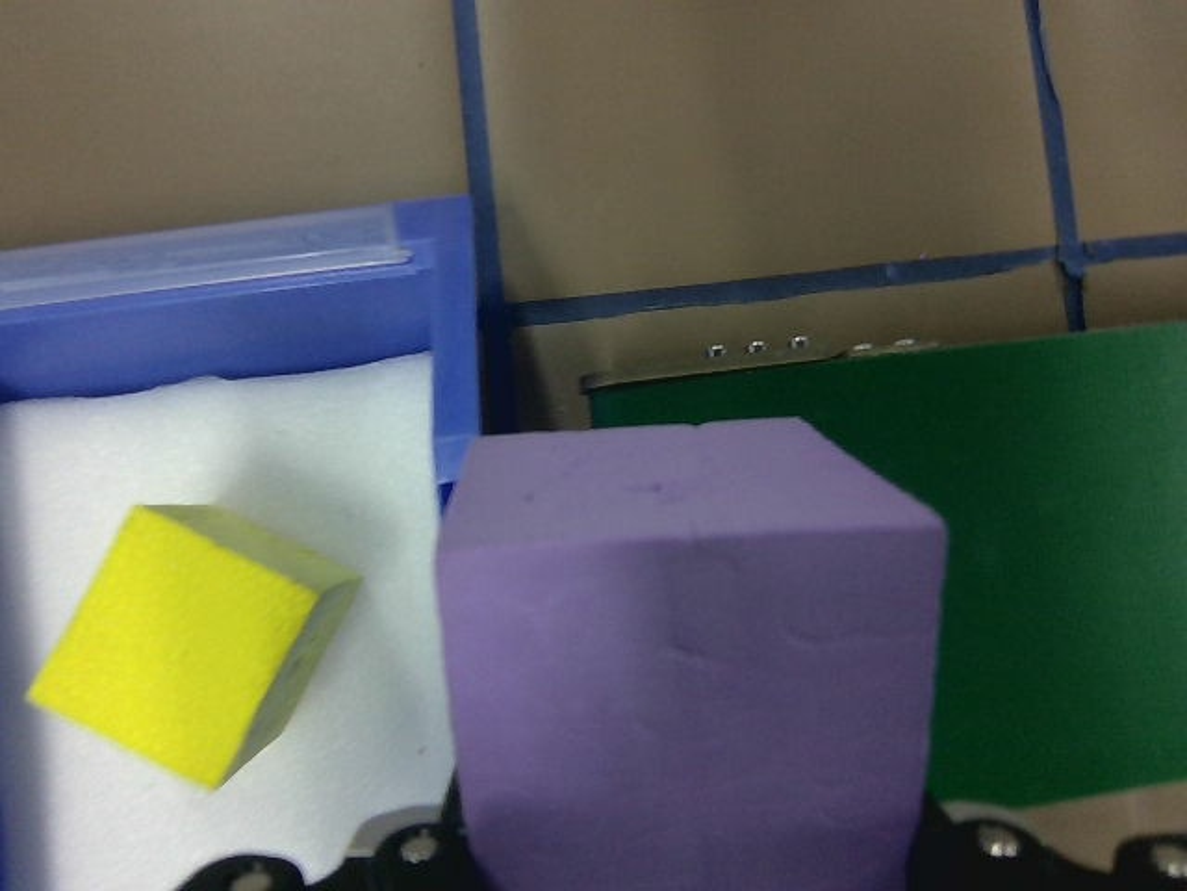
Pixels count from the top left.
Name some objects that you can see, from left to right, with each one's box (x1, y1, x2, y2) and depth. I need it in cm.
- blue plastic bin: [0, 197, 480, 501]; 27.9 cm
- white paper towel: [0, 355, 453, 891]; 30.4 cm
- yellow foam cube: [28, 505, 362, 789]; 24.0 cm
- green board: [590, 325, 1187, 806]; 28.2 cm

